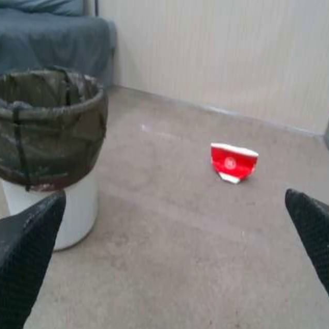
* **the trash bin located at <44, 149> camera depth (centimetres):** 40.4
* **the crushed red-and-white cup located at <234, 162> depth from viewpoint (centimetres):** 81.9
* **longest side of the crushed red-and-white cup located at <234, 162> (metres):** 0.137
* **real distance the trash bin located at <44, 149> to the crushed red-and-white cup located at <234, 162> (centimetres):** 60.1
